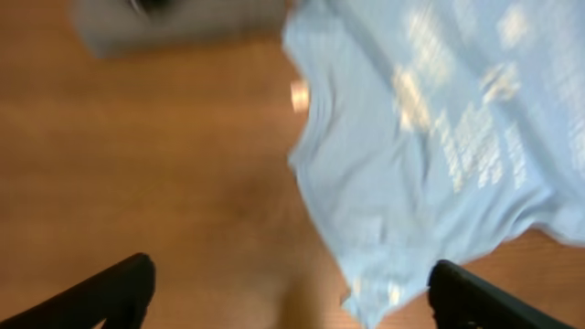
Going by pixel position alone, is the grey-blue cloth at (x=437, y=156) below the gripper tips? No.
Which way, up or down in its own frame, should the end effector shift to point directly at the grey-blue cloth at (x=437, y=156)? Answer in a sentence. To aim directly at the grey-blue cloth at (x=437, y=156), the end effector must shift, in its own frame, down.
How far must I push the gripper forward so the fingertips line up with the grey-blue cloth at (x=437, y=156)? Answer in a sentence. In the pointing direction, the distance still to close between the jaws and the grey-blue cloth is 31.5 centimeters.
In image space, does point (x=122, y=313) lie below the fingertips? Yes.
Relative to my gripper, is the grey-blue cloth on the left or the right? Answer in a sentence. From the hand's current position, the grey-blue cloth is to the right.
